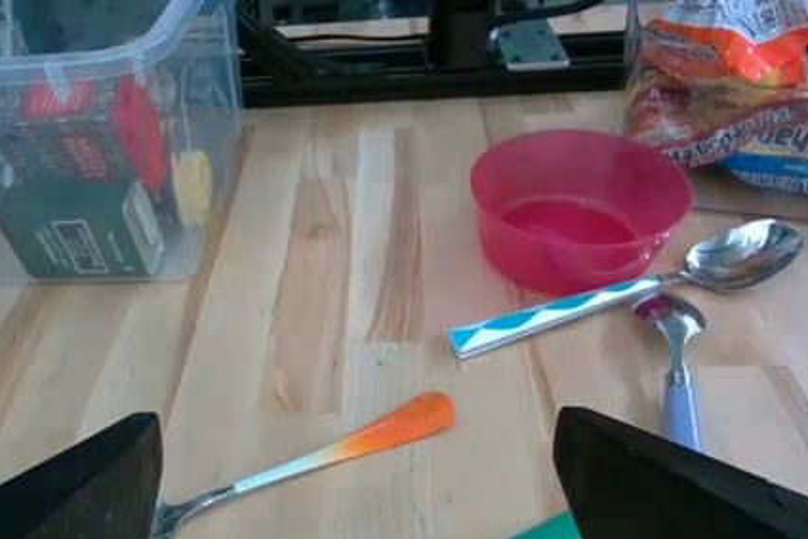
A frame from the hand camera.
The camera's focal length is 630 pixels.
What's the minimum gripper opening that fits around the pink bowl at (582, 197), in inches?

4.5

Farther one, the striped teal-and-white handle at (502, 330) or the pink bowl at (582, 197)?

pink bowl

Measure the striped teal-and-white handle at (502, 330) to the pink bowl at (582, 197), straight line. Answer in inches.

5.5

